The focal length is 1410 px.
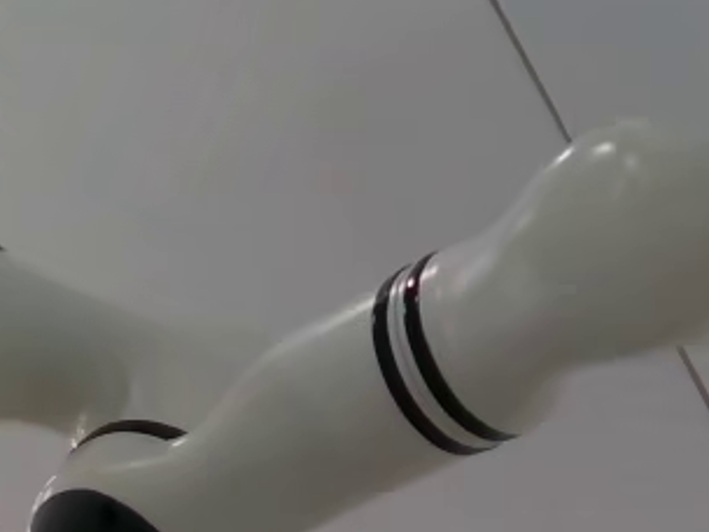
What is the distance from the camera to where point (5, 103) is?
0.872 meters

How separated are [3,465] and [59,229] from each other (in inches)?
5.70

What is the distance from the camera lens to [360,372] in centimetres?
44.3

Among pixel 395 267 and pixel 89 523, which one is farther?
pixel 395 267

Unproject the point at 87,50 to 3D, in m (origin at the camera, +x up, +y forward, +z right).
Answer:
(0.132, 0.871, -0.161)

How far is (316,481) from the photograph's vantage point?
1.484 feet

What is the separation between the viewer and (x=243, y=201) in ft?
2.805

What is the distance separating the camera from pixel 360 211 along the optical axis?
2.781 feet

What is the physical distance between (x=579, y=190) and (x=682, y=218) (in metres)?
0.031

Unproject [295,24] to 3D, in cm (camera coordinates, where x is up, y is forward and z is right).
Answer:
(14.7, 86.1, -3.7)

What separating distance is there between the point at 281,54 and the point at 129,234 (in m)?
0.140

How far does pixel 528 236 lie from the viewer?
0.414 m

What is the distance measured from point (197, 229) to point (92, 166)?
74 mm

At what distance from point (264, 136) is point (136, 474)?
0.421 metres

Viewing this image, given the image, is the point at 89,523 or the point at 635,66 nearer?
the point at 89,523

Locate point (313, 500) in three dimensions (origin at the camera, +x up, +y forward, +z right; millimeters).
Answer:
(-74, 456, -12)

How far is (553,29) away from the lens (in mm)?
845

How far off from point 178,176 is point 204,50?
7.9 centimetres

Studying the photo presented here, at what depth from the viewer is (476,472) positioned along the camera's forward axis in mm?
827

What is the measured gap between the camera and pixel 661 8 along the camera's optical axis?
840 millimetres

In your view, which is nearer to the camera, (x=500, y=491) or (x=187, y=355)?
(x=187, y=355)
